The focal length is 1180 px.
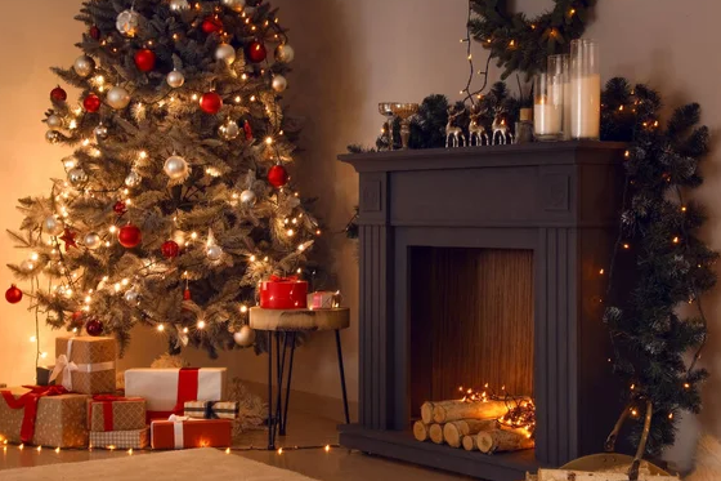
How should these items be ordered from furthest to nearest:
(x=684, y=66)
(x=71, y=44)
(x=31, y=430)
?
(x=71, y=44), (x=31, y=430), (x=684, y=66)

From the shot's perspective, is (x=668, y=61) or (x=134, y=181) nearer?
(x=668, y=61)

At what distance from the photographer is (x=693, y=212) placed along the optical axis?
4189 millimetres

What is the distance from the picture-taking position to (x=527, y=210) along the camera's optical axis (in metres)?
4.31

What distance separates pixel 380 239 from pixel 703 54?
1488 mm

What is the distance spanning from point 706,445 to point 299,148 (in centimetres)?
253

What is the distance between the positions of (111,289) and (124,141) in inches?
27.2

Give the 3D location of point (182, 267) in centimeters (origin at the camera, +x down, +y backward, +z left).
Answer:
(12, -540, 82)

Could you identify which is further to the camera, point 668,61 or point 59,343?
point 59,343

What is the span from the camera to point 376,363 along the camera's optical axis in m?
4.92

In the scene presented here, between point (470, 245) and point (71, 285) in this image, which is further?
point (71, 285)

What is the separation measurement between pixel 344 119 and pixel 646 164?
2061 millimetres

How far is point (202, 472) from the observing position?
14.7 ft

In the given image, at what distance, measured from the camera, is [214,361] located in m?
6.48

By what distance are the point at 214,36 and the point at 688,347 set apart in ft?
8.26

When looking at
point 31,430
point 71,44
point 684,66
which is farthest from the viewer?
point 71,44

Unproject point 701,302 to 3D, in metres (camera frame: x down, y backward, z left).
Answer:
(0.22, -4.26, -1.23)

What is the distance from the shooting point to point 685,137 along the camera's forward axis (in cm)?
424

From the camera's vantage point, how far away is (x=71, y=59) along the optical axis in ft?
20.0

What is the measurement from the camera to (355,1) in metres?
5.83

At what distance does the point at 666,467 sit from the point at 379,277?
1.39m

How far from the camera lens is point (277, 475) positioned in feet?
14.5

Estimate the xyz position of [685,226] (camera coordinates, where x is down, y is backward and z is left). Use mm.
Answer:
(-50, -4165, -1147)
